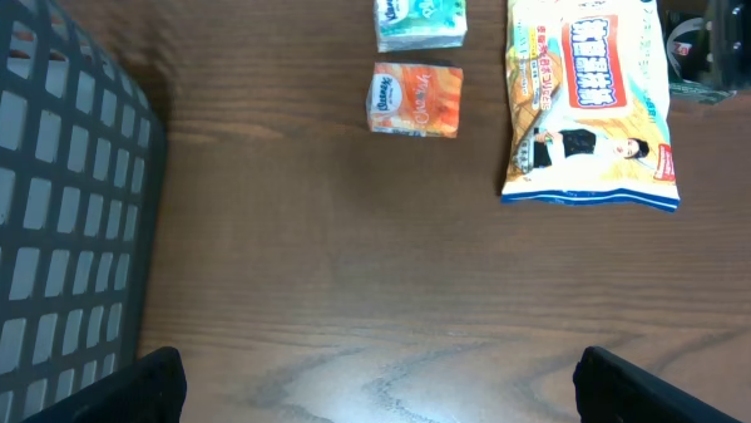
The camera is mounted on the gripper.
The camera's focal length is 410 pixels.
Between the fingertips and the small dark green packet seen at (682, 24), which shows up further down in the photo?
the fingertips

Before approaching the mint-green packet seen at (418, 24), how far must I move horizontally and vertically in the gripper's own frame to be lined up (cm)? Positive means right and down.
(+3.4, -7.4)

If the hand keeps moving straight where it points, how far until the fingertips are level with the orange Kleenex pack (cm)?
26.9

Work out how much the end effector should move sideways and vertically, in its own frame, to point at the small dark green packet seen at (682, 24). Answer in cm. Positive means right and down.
(+24.7, -7.5)

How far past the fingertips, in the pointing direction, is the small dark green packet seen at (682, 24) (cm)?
29.3

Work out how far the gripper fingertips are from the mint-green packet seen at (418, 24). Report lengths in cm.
30.8

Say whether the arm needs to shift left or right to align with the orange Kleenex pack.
right

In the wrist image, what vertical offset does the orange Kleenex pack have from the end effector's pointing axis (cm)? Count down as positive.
-2.7

